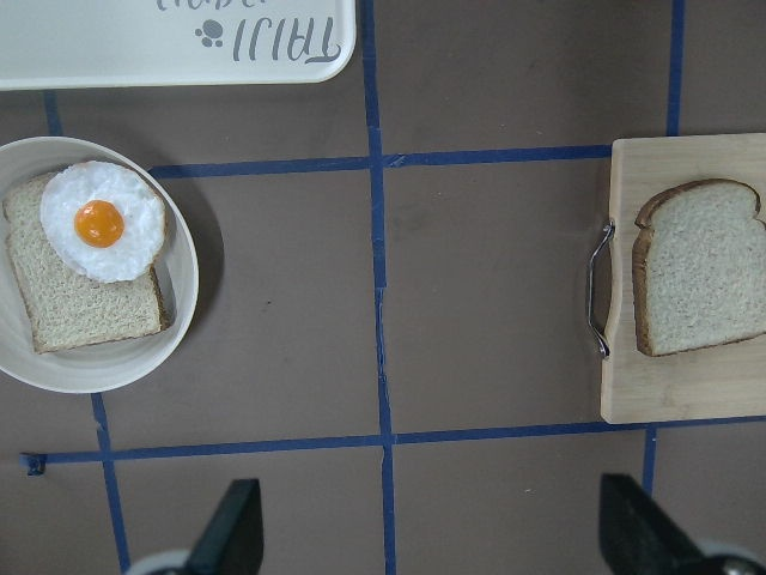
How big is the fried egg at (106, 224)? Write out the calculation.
Actual span ~ 9.3 cm
Edge pixels: (61, 172), (146, 269)
Span in pixels = sqrt((146 - 61)**2 + (269 - 172)**2) = 129 px
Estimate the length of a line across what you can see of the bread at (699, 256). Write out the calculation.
Actual span ~ 13.3 cm
Edge pixels: (695, 181), (704, 346)
Span in pixels = sqrt((704 - 695)**2 + (346 - 181)**2) = 165 px
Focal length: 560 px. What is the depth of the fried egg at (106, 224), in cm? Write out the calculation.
Depth = focal length * actual span / span in pixels = 560 * 9.3 / 129 = 40.4 cm
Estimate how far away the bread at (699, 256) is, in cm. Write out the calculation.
Depth = focal length * actual span / span in pixels = 560 * 13.3 / 165 = 45.1 cm
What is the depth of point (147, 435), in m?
0.479
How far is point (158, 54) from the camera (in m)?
0.413
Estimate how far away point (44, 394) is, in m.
0.469
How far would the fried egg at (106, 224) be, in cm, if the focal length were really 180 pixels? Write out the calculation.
Depth = focal length * actual span / span in pixels = 180 * 9.3 / 129 = 13.0 cm
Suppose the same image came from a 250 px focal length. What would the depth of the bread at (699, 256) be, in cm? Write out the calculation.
Depth = focal length * actual span / span in pixels = 250 * 13.3 / 165 = 20.2 cm
